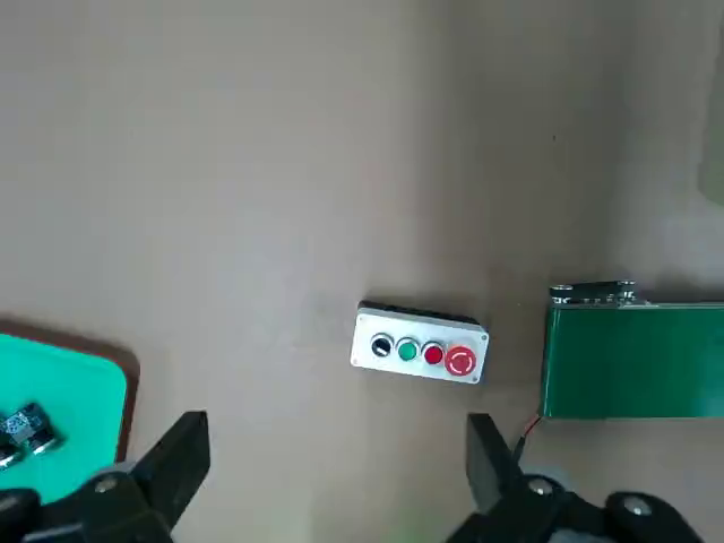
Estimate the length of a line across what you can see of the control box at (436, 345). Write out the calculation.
True size ≈ 16.9 cm
Opposite edges: (355, 332), (485, 354)
Apparent size = √((485 - 355)² + (354 - 332)²) = 132 px
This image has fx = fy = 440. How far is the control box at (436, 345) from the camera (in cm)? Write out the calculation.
Depth = focal length × true size / apparent size = 440 × 16.9 / 132 = 56.3 cm
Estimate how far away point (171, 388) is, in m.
0.646
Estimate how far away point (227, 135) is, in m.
0.575
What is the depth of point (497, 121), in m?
0.570
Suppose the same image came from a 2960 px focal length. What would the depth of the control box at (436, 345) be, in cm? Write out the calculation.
Depth = focal length × true size / apparent size = 2960 × 16.9 / 132 = 379.0 cm
